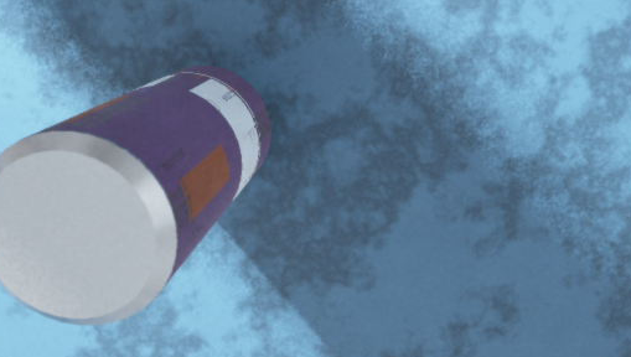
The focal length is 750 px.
From the lens, the spot at (471, 206) is about 13in away.
The spot at (194, 24) appears at a camera distance of 12in.
From the lens, the can near (118, 193) is about 8in away.
The estimated depth of the spot at (625, 345) from the camera is 13in.
Taking the spot at (565, 51) as the reference, the spot at (164, 309) is farther away by 2in.
The spot at (313, 272) lies at roughly 13in from the camera.
